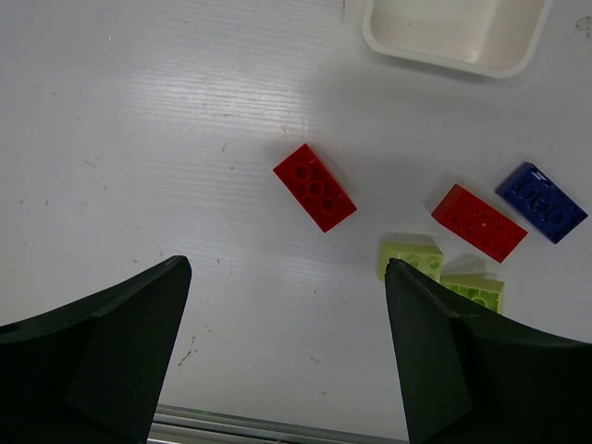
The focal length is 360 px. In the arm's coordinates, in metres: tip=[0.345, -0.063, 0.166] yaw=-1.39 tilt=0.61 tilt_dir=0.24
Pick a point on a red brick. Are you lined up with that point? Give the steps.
Red brick: at (314, 188)
Where the gripper would land if it went straight down: (296, 201)
Offset right in the picture ≈ 0.014 m
Offset up in the picture ≈ 0.010 m
Picture right, in the arm's axes = (cos(yaw), sin(yaw)) = (cos(-1.39), sin(-1.39)) = (0.180, -0.984)
Picture up, in the arm's axes = (-sin(yaw), cos(yaw)) = (0.984, 0.180)
Move = offset right · picture right + offset up · picture up = 0.014 · (0.180, -0.984) + 0.010 · (0.984, 0.180) = (0.012, -0.012) m
Target = tip + move = (0.345, -0.063) + (0.012, -0.012) = (0.357, -0.075) m
Distance to move = √(0.012² + (-0.012)²) = 0.017 m
Lined up (within 0.02 m)? 0.017 < 0.02, so yes
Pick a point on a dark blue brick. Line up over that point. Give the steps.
Dark blue brick: at (541, 203)
Where the gripper would land if it went straight down: (296, 201)
Offset right in the picture ≈ 0.189 m
Offset up in the picture ≈ -0.001 m
Picture right, in the arm's axes = (cos(yaw), sin(yaw)) = (cos(-1.39), sin(-1.39)) = (0.180, -0.984)
Picture up, in the arm's axes = (-sin(yaw), cos(yaw)) = (0.984, 0.180)
Move = offset right · picture right + offset up · picture up = 0.189 · (0.180, -0.984) + (-0.001) · (0.984, 0.180) = (0.033, -0.186) m
Target = tip + move = (0.345, -0.063) + (0.033, -0.186) = (0.378, -0.249) m
Distance to move = √(0.033² + (-0.186)²) = 0.189 m
Lined up before the move (within 0.02 m)? 0.189 ≥ 0.02, so no
